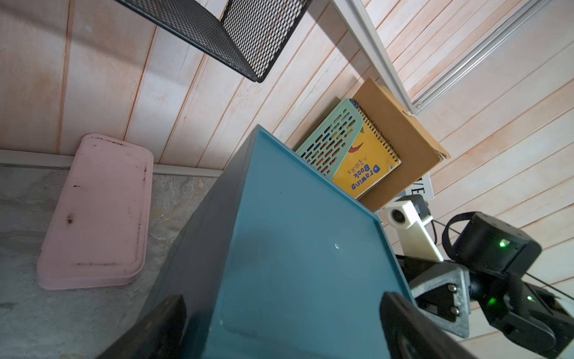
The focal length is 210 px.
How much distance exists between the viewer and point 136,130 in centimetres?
33.2

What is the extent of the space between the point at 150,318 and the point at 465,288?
292 millimetres

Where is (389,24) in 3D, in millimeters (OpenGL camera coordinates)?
(212, 300, -440)

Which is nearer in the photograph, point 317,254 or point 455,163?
point 317,254

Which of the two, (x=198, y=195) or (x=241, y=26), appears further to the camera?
(x=198, y=195)

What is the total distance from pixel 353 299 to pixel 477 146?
77.8cm

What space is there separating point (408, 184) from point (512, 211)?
48.4 cm

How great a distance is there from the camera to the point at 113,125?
308 mm

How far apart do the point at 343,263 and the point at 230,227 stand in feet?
0.339

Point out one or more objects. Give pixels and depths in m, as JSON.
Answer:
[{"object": "pink case", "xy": [96, 212], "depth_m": 0.243}]

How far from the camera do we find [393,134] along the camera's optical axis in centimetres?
43.4

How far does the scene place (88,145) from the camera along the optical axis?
28.3 centimetres

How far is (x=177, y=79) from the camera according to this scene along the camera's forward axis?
1.025 feet

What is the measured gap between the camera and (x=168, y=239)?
0.307 meters

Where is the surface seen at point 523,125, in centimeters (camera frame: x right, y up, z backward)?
(67.8, 14.4, -61.3)

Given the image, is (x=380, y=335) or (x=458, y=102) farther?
(x=458, y=102)

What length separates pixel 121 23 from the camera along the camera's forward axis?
0.238 meters

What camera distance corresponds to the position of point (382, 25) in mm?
434
